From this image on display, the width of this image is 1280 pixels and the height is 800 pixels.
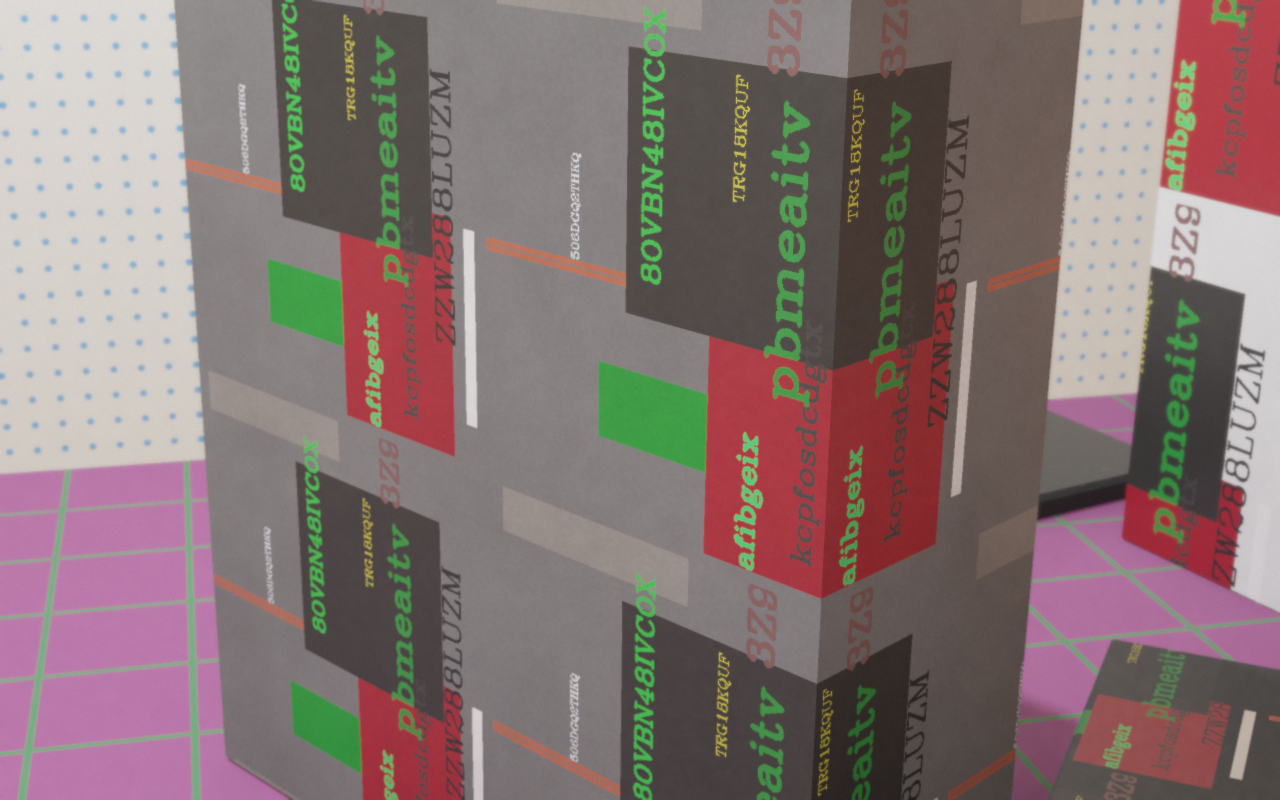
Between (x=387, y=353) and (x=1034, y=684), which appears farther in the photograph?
(x=1034, y=684)

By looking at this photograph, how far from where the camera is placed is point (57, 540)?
0.535 metres

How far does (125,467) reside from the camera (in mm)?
593

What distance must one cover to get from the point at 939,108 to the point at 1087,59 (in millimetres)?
752

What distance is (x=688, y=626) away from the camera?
0.974ft

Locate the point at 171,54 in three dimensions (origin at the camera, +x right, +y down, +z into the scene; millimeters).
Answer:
(-224, -165, 862)

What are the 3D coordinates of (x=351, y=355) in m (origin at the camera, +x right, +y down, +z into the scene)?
(-0.055, -0.009, 0.346)

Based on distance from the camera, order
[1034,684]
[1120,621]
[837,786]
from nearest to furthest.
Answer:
1. [837,786]
2. [1034,684]
3. [1120,621]

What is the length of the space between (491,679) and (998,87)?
14.4 centimetres

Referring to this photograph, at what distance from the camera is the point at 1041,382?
0.308 m

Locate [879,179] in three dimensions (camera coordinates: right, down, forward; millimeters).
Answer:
(35, -32, 260)

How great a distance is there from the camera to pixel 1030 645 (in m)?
0.478

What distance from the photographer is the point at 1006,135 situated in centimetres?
28.2

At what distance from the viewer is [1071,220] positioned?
1.007m

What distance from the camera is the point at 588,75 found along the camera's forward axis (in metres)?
0.284

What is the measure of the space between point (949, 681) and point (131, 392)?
67.7cm

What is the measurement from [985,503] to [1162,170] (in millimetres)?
239

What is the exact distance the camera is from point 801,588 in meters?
0.277

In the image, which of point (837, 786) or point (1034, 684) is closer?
point (837, 786)

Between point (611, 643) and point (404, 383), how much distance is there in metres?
0.065

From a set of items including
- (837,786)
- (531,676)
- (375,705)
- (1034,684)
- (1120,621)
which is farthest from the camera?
(1120,621)

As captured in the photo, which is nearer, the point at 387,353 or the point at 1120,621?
the point at 387,353

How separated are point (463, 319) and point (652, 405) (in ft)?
0.153
